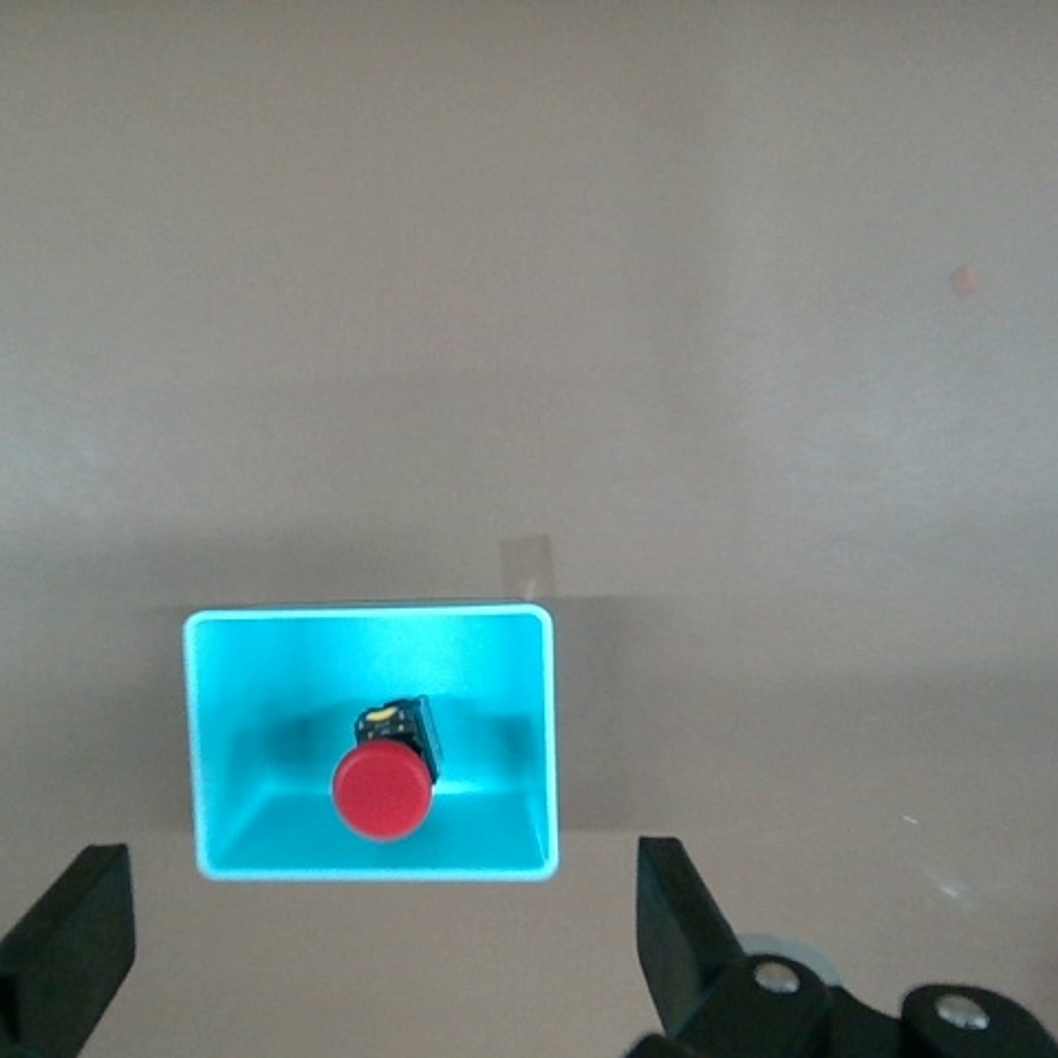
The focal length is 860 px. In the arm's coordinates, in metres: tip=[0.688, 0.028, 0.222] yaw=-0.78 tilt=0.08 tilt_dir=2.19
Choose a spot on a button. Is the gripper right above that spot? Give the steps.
Button: at (384, 790)
Going straight down, the gripper lands at: (462, 634)
Error right in the image ≈ -0.026 m
Error up in the image ≈ -0.047 m
Image right, in the arm's axes = (cos(yaw), sin(yaw)) = (cos(-0.78), sin(-0.78)) = (0.711, -0.703)
Image up, in the arm's axes = (-sin(yaw), cos(yaw)) = (0.703, 0.711)
Move = error right · image right + error up · image up = -0.026 · (0.711, -0.703) + (-0.047) · (0.703, 0.711) = (-0.052, -0.015) m
New position = tip + move = (0.688, 0.028) + (-0.052, -0.015) = (0.636, 0.013) m
Length of the move = √((-0.052)² + (-0.015)²) = 0.054 m
Lined up (within 0.02 m)? 0.054 ≥ 0.02, so no
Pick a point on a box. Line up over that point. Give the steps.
Box: at (228, 750)
Going straight down, the gripper lands at: (462, 634)
Error right in the image ≈ -0.099 m
Error up in the image ≈ -0.043 m
Image right, in the arm's axes = (cos(yaw), sin(yaw)) = (cos(-0.78), sin(-0.78)) = (0.711, -0.703)
Image up, in the arm's axes = (-sin(yaw), cos(yaw)) = (0.703, 0.711)
Move = error right · image right + error up · image up = -0.099 · (0.711, -0.703) + (-0.043) · (0.703, 0.711) = (-0.101, 0.039) m
New position = tip + move = (0.688, 0.028) + (-0.101, 0.039) = (0.587, 0.067) m
Length of the move = √((-0.101)² + 0.039²) = 0.108 m
Lined up before the move (within 0.02 m)? 0.108 ≥ 0.02, so no
